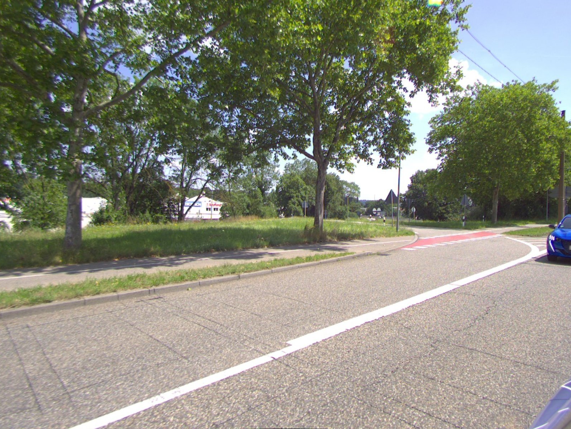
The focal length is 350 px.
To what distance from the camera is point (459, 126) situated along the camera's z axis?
4273cm

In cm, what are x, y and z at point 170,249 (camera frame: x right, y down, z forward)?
(-352, 104, 1093)

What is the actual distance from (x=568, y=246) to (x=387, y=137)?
1056 cm

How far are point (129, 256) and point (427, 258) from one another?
8917mm

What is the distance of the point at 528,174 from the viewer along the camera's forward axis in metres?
33.9

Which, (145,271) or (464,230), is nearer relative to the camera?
(145,271)

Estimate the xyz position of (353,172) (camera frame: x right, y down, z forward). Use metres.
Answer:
(4.16, -2.49, 21.70)

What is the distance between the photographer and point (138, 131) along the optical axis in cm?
1464

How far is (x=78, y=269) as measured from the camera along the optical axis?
320 inches

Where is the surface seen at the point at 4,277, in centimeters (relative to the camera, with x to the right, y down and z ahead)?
(-550, 120, 700)

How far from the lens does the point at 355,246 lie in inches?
558

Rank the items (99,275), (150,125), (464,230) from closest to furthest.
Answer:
(99,275) < (150,125) < (464,230)

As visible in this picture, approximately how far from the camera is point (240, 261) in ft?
30.5

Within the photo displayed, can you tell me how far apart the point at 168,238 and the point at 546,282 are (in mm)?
13072

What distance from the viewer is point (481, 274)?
826cm

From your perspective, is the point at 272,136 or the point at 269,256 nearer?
the point at 269,256

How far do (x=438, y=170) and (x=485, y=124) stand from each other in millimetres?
7406

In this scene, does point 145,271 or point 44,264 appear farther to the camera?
point 44,264

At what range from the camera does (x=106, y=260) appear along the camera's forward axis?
955cm

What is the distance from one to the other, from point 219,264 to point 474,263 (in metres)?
7.24

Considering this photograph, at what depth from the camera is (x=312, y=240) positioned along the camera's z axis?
1529cm

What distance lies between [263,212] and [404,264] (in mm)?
54513

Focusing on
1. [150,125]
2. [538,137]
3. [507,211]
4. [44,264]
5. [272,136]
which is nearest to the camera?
[44,264]
